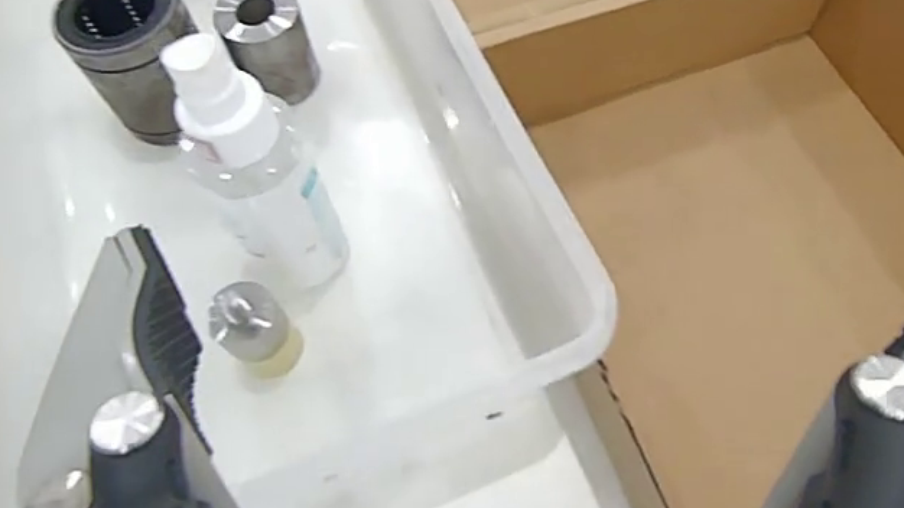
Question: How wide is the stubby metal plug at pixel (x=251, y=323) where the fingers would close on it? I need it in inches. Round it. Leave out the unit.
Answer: 1

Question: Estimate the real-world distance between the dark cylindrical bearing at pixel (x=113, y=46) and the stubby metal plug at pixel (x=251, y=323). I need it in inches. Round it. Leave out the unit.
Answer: 5

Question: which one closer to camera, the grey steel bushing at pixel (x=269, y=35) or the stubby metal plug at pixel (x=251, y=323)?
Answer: stubby metal plug

